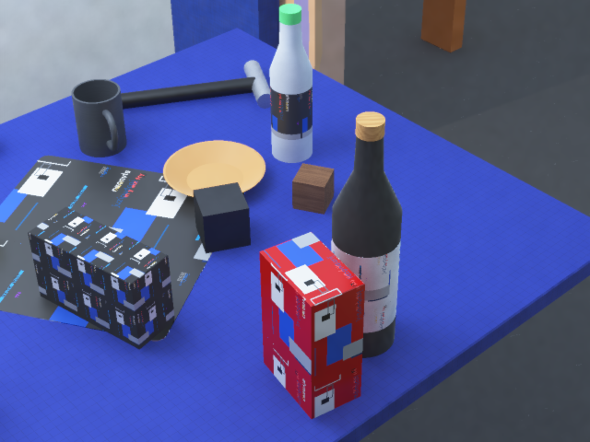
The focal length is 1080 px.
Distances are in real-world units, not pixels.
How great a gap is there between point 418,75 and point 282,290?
228.4 cm

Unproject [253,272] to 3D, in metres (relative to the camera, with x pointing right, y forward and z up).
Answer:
(-0.053, 1.382, -0.065)

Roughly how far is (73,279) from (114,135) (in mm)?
322

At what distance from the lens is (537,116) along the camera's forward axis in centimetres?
312.4

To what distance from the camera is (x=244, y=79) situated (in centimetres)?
172.1

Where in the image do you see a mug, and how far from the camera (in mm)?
(99, 118), 1554 mm

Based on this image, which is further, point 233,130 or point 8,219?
point 233,130

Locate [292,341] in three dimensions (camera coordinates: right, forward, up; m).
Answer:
(-0.002, 1.153, -0.128)

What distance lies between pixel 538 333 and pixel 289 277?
1410mm

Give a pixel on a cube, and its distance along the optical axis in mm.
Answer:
(222, 217), 1384 mm

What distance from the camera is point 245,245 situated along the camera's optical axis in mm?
1421

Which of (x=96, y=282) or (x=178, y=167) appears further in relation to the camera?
(x=178, y=167)

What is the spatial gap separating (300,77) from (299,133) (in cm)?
9.1

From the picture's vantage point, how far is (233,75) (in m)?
1.782

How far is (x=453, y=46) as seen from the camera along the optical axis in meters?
3.418

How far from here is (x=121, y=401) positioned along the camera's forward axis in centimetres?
120.7

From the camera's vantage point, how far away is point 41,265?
1305 mm

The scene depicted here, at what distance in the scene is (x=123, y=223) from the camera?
1464 mm

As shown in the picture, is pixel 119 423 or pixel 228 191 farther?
pixel 228 191
